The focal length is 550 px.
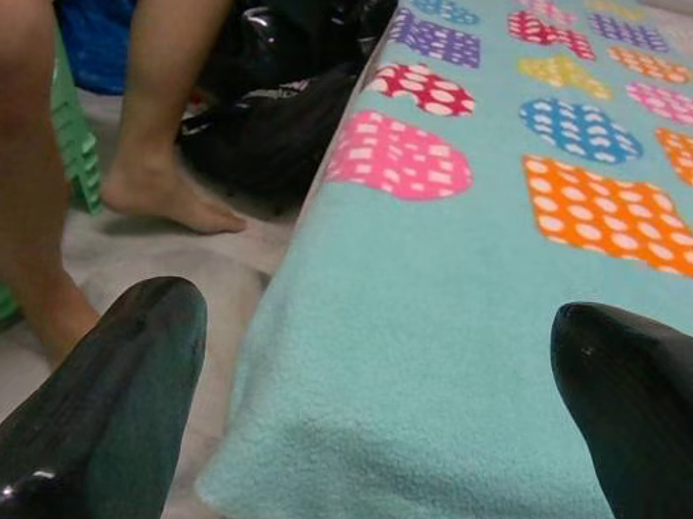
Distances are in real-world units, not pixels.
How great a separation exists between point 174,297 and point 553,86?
679 mm

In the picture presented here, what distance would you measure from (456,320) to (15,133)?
368mm

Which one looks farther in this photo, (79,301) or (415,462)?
(79,301)

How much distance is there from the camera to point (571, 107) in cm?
62.6

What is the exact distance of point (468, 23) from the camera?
2.653ft

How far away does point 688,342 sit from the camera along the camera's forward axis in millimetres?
75

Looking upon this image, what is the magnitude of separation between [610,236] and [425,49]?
0.38 meters

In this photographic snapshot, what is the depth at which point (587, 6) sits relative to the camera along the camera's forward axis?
1083 mm

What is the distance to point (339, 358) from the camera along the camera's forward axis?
0.26 m

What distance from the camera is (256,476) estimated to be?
22.8cm

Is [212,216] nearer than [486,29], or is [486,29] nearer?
[486,29]

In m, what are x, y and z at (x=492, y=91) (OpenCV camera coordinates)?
(0.161, -0.184, 0.612)

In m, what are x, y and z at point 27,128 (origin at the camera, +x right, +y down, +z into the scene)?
(-0.250, -0.103, 0.439)

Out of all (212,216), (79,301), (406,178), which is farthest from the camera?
(212,216)

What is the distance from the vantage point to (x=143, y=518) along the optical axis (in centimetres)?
7.2

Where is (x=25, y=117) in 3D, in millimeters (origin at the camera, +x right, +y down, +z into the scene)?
(-246, -109, 428)

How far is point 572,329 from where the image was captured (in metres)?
0.09

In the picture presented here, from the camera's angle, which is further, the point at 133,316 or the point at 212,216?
the point at 212,216

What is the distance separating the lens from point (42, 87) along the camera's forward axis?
16.77 inches

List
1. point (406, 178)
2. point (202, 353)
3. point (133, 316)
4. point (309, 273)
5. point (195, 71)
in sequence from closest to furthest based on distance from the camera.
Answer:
1. point (133, 316)
2. point (202, 353)
3. point (309, 273)
4. point (406, 178)
5. point (195, 71)

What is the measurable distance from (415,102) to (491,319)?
0.30m

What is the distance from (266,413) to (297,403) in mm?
14

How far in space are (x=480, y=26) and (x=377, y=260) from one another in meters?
0.61
